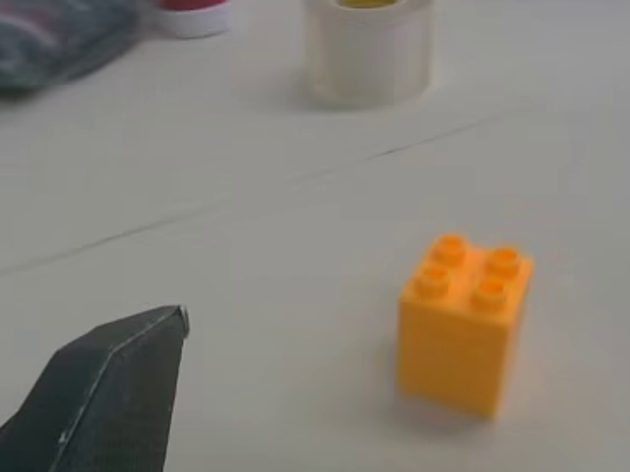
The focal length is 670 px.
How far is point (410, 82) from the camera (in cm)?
37.7
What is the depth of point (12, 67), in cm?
40.5
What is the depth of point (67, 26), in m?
0.410
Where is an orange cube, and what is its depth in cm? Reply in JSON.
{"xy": [466, 323], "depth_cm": 17.9}
